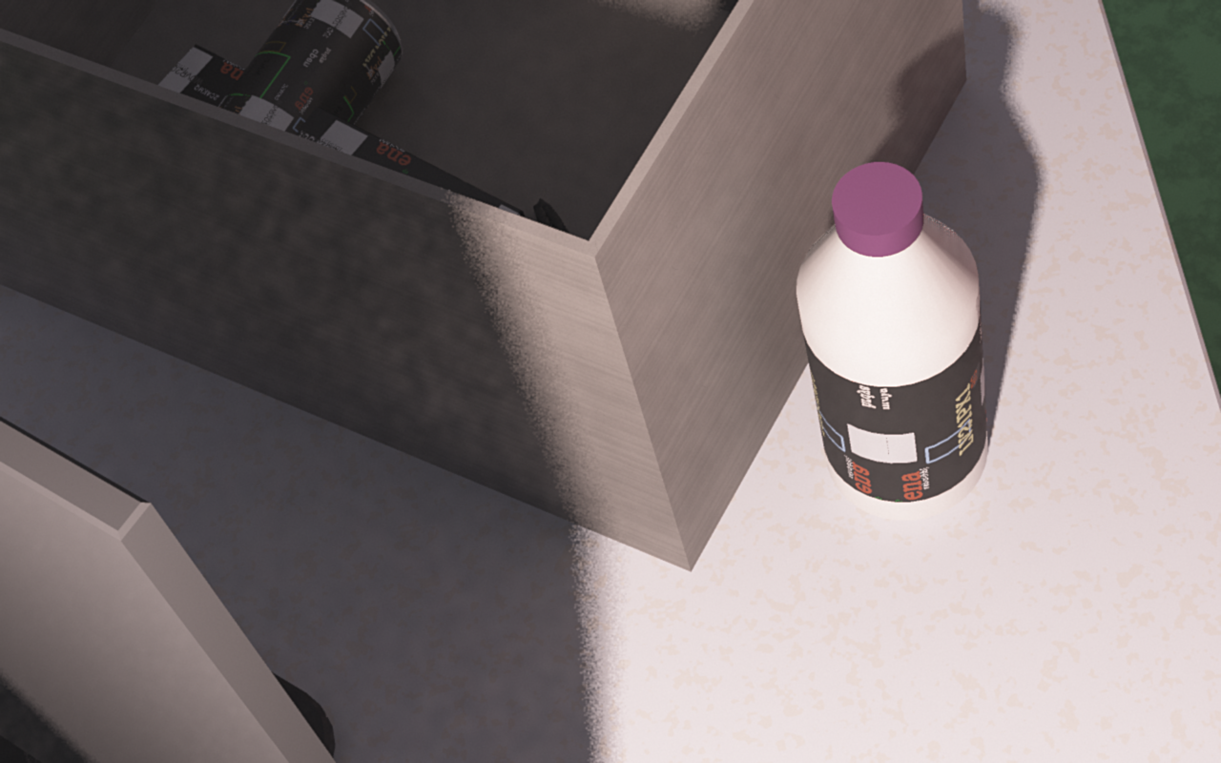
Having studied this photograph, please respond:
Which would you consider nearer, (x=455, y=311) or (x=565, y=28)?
(x=455, y=311)

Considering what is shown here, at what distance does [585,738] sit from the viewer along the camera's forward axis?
2.849 ft

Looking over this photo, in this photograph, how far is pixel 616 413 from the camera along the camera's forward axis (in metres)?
0.804

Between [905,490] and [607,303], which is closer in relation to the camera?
[607,303]

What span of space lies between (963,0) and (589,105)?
17.3 centimetres

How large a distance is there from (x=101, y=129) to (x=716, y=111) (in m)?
0.227

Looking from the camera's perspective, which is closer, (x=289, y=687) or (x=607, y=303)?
(x=607, y=303)

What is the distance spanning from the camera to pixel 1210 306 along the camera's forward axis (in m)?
1.647

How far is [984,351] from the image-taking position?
3.040ft

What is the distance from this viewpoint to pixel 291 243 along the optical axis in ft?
2.701

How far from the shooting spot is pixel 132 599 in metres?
0.414

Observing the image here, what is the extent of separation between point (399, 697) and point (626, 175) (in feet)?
0.833

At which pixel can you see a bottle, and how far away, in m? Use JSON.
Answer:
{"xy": [895, 349], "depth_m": 0.790}

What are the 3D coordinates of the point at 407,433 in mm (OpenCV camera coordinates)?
(-82, 21, 926)

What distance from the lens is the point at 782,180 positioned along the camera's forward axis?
837mm

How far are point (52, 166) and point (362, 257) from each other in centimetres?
15.2

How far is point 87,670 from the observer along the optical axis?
52.2cm

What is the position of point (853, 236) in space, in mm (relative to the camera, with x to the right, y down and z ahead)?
(81, -48, 763)
